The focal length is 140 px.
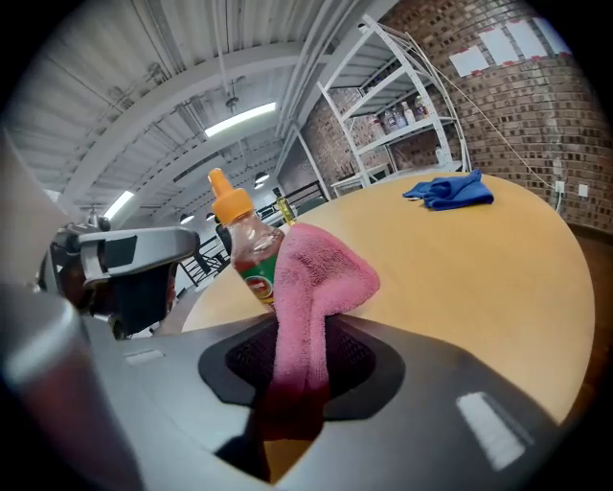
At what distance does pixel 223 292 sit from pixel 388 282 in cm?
38.5

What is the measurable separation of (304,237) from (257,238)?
0.036 meters

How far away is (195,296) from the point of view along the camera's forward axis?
2.852 meters

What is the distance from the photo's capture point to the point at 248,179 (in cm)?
444.4

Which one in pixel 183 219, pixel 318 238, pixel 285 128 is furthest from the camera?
pixel 183 219

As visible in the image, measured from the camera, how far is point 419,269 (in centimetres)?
13.7

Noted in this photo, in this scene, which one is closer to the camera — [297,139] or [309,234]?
[309,234]

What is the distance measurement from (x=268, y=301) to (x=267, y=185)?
500.8cm

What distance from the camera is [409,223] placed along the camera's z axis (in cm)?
22.9

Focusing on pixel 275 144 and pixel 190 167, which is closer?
pixel 190 167

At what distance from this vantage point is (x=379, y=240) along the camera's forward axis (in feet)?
0.767

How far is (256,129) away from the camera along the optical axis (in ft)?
8.605

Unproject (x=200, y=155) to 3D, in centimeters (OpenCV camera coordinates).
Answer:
(-227.0, -187.4, 244.0)

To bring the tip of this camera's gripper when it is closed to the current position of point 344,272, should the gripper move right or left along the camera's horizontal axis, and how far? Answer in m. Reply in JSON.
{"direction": "right", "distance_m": 0.035}

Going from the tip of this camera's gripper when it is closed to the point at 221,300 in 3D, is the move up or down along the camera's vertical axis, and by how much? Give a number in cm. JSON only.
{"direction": "down", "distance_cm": 9.0}

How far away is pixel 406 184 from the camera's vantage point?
457 mm

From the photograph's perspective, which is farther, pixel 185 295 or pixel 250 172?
pixel 250 172

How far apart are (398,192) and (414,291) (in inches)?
16.48

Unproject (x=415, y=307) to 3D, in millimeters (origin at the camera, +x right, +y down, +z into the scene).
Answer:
(98, 58, 104)

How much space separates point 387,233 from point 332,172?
324.0cm

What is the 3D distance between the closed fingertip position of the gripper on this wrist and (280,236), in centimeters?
6.0

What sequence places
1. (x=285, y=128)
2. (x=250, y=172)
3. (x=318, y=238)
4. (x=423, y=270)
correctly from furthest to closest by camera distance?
1. (x=250, y=172)
2. (x=285, y=128)
3. (x=423, y=270)
4. (x=318, y=238)

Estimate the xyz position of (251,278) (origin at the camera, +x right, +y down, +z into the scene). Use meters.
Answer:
(-0.041, 0.028, 0.104)

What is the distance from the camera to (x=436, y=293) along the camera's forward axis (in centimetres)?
10.2

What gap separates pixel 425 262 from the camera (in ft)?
0.458

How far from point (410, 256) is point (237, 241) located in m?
0.197

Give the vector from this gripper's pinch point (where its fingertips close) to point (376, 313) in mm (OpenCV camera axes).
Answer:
(75, 14, 15)
